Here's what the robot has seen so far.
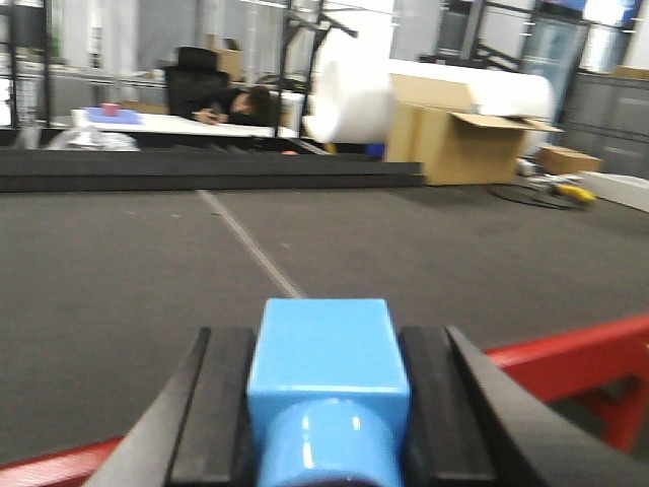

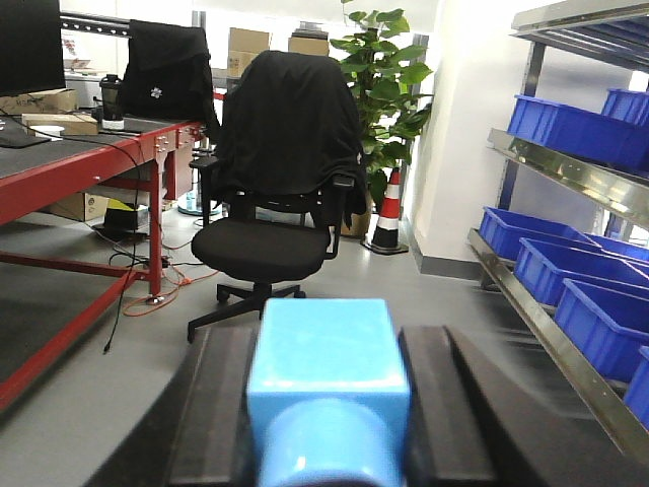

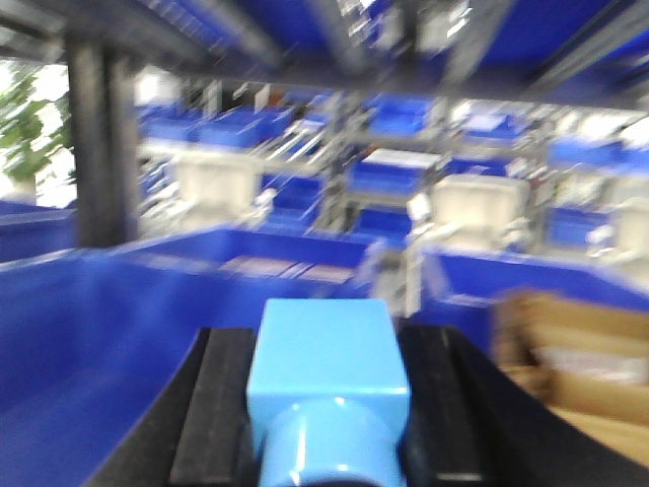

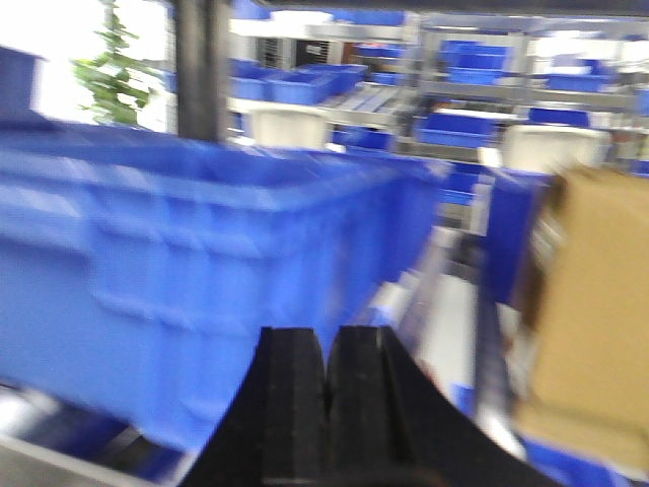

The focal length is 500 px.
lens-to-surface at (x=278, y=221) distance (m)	0.289
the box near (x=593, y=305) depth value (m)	0.331
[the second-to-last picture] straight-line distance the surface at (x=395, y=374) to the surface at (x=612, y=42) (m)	0.668
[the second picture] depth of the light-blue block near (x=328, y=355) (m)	0.094
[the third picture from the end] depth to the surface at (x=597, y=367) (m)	1.489
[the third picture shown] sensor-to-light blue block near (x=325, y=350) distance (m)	0.098
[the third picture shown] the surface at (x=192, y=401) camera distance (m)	0.086
